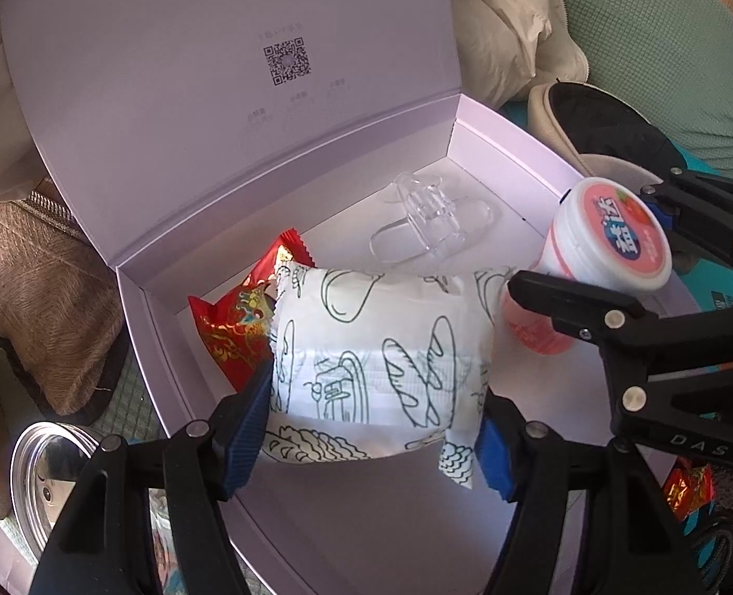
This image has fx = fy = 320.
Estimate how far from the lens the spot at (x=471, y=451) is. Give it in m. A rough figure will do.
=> around 0.09 metres
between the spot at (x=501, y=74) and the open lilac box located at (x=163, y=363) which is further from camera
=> the spot at (x=501, y=74)
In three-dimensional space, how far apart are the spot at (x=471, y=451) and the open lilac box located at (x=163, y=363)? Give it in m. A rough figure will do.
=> around 0.12 metres
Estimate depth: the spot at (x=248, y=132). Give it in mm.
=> around 118 millimetres
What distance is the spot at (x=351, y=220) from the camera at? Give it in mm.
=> around 188 millimetres
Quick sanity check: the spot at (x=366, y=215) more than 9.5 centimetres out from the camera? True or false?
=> true
